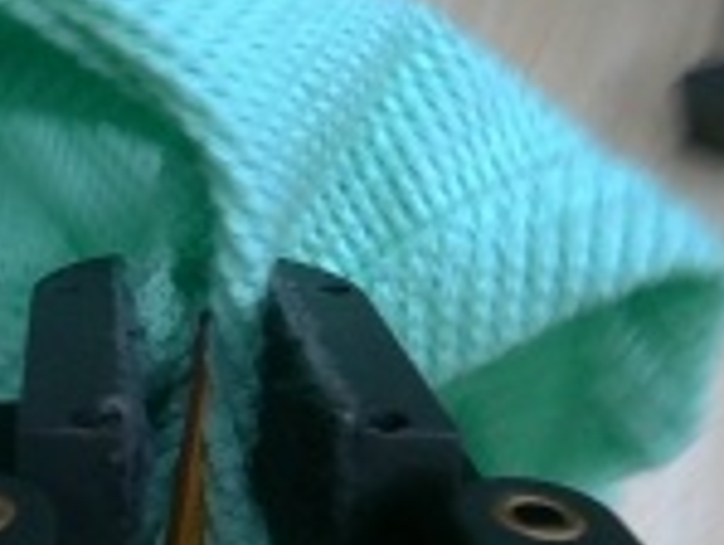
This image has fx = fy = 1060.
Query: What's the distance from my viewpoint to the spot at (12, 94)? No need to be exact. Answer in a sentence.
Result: Looking through the camera, the spot at (12, 94) is about 4 in away.
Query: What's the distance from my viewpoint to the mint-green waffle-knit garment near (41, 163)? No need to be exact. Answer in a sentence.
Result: Looking through the camera, the mint-green waffle-knit garment near (41, 163) is about 4 in away.
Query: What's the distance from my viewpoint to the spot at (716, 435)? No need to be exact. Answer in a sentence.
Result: Looking through the camera, the spot at (716, 435) is about 7 in away.
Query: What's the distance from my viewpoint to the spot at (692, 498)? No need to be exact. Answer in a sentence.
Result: Looking through the camera, the spot at (692, 498) is about 7 in away.
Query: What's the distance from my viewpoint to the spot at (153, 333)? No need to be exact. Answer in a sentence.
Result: Looking through the camera, the spot at (153, 333) is about 4 in away.
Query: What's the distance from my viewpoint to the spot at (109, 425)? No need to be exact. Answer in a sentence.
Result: Looking through the camera, the spot at (109, 425) is about 3 in away.
